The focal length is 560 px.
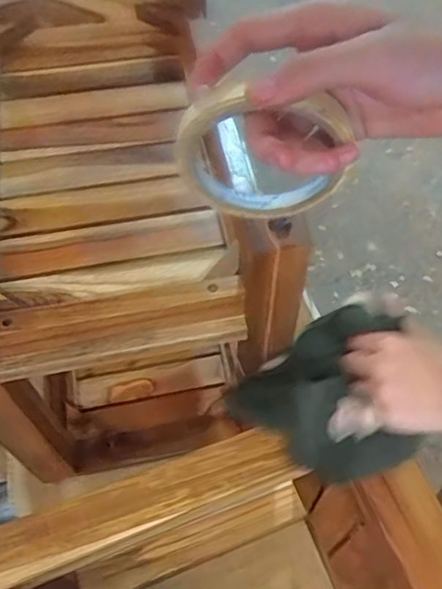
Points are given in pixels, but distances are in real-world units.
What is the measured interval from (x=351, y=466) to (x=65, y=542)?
0.234m

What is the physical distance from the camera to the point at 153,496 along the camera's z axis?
0.454 metres

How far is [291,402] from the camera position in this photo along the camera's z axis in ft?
1.567

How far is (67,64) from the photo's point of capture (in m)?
0.732

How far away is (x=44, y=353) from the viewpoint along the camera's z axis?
18.69 inches

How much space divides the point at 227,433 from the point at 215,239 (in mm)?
316

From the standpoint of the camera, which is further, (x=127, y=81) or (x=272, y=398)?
(x=127, y=81)

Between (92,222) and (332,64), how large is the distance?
14.83 inches

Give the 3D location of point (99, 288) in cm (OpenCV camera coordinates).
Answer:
(-11.2, -0.5, 52.9)

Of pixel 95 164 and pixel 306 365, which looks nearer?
pixel 306 365

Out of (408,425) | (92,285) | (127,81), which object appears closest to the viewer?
(408,425)

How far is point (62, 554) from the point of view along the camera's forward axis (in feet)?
1.423

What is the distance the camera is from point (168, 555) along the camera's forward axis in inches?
26.46

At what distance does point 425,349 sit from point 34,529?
0.342 metres

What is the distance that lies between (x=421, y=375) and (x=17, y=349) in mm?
327

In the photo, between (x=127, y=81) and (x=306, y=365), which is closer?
(x=306, y=365)

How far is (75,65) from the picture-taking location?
732 mm

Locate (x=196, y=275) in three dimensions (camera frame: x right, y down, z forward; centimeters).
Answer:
(-2.3, -1.7, 53.6)

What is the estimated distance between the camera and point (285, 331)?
0.499 metres

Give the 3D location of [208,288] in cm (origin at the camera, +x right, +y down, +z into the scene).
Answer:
(-0.9, -0.4, 46.6)

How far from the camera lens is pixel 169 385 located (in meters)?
0.807

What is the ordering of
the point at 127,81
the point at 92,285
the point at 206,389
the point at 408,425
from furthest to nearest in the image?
the point at 206,389 > the point at 127,81 > the point at 92,285 > the point at 408,425

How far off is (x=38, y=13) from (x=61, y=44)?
0.043 meters
